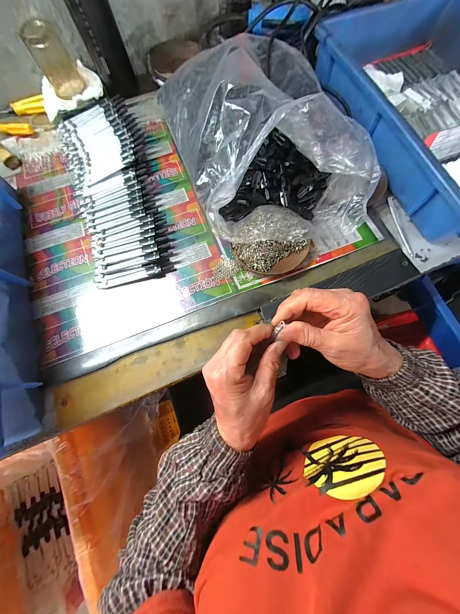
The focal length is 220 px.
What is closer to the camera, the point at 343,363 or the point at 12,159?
the point at 343,363

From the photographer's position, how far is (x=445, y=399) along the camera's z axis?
20.7 centimetres

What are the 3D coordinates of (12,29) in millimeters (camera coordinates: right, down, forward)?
(-359, -456, 356)

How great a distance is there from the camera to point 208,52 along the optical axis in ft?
0.990

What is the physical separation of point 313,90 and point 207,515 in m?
0.540

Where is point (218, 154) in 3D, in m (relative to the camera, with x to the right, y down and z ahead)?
(-0.015, -0.198, 0.281)

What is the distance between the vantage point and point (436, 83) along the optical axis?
0.410m

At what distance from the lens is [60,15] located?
14.18 inches

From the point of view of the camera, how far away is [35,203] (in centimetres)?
37.0

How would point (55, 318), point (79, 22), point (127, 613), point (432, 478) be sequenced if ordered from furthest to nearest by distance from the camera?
point (79, 22)
point (55, 318)
point (127, 613)
point (432, 478)

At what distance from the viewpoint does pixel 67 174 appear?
0.383m

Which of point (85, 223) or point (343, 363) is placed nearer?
point (343, 363)

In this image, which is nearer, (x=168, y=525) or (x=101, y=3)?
(x=168, y=525)

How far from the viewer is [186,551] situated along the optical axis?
20.7 centimetres

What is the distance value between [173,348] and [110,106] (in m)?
0.443

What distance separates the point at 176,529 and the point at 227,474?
0.273 ft

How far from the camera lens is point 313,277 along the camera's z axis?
1.051 ft

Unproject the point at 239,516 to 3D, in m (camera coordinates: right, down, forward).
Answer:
(0.010, 0.207, 0.213)

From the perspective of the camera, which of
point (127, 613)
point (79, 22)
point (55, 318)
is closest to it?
point (127, 613)

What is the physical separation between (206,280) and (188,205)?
140 mm

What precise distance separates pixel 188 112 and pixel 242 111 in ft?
0.359

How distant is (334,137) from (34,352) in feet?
1.506

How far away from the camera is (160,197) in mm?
367
